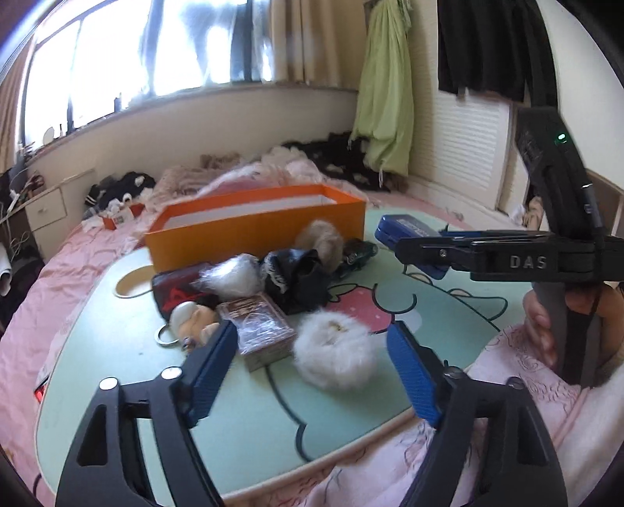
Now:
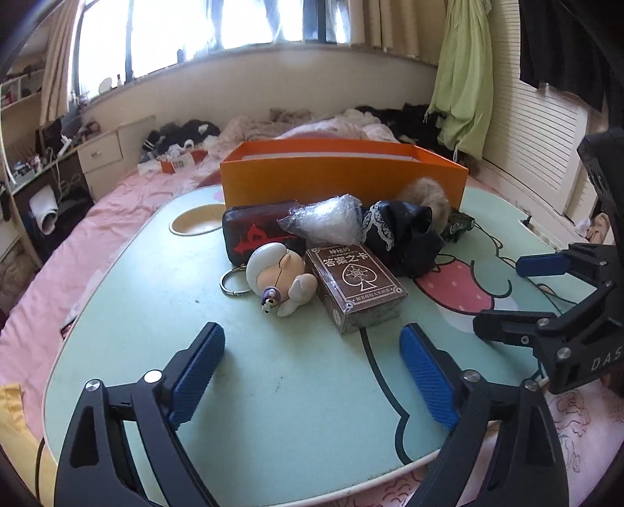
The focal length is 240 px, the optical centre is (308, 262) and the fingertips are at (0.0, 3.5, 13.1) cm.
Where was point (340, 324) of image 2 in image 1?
[245, 363]
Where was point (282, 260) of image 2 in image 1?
[193, 315]
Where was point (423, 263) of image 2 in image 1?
[313, 300]
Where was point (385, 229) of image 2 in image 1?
[277, 275]
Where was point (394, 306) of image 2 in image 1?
[288, 343]
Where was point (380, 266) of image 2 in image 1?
[275, 311]
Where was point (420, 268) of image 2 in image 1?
[312, 304]
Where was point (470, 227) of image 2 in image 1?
[373, 253]
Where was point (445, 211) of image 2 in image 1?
[337, 246]
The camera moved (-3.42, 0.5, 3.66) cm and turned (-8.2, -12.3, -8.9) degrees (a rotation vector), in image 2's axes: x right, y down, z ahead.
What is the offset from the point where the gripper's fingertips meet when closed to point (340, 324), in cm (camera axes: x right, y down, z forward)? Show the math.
Match in image 1: (245, 363)
Lens distortion: too large to triangulate
Depth by eye ≈ 12.2 cm
Right of the camera = (x - centre x) * depth / focal length = (340 - 308) * 12.2 / 240 = 1.6 cm
Down from the camera = (y - centre y) * depth / focal length = (324 - 262) * 12.2 / 240 = 3.2 cm
Offset = (right, down, depth) - fingertips = (1.6, 3.2, 12.2) - (0.0, 3.5, 13.1) = (1.6, -0.3, -0.9) cm
Between the fingers? yes
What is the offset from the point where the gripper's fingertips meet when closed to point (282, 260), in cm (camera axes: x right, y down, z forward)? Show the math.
Match in image 1: (193, 315)
Lens distortion: too large to triangulate
Depth by eye ≈ 13.0 cm
Right of the camera = (x - centre x) * depth / focal length = (282 - 308) * 13.0 / 240 = -1.4 cm
Down from the camera = (y - centre y) * depth / focal length = (260 - 262) * 13.0 / 240 = -0.1 cm
Offset = (right, down, depth) - fingertips = (-1.4, -0.1, 13.0) - (0.0, 3.5, 13.1) = (-1.4, -3.6, -0.1) cm
Between the fingers? no
